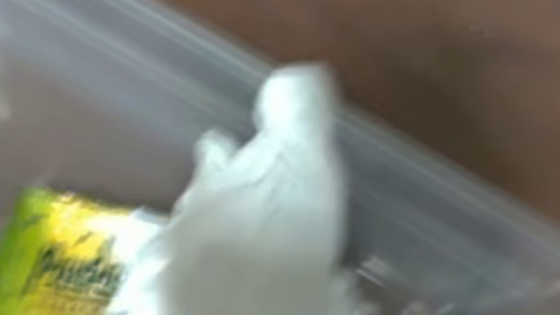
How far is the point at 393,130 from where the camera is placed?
30.7 centimetres

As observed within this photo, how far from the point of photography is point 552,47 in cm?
34.2

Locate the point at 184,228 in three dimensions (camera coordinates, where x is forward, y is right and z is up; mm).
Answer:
(202, -34, -25)

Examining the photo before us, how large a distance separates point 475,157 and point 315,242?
139 millimetres

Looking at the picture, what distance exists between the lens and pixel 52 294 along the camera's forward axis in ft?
0.81

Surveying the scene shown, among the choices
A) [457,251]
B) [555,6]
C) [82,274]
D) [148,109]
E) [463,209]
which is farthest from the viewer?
[555,6]

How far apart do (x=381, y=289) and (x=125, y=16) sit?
167 mm

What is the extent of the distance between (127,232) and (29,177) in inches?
2.09

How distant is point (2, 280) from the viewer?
24.6 centimetres

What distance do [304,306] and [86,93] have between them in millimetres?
155

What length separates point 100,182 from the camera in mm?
269

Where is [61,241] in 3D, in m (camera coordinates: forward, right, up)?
(0.255, -0.098, -0.037)

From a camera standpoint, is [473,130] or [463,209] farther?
[473,130]

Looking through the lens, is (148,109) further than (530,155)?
No

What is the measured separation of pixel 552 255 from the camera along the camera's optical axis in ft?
0.64

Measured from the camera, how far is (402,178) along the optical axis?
20.4 centimetres

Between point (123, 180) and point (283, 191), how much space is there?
0.331 feet

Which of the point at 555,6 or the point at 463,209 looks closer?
the point at 463,209

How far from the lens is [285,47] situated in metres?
0.32

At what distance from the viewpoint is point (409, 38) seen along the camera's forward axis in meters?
0.33

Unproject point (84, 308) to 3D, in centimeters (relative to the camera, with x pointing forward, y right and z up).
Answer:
(24.7, -8.5, -6.5)

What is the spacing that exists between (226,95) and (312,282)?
0.257 ft

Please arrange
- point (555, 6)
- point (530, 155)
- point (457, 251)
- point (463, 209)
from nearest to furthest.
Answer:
1. point (463, 209)
2. point (457, 251)
3. point (530, 155)
4. point (555, 6)
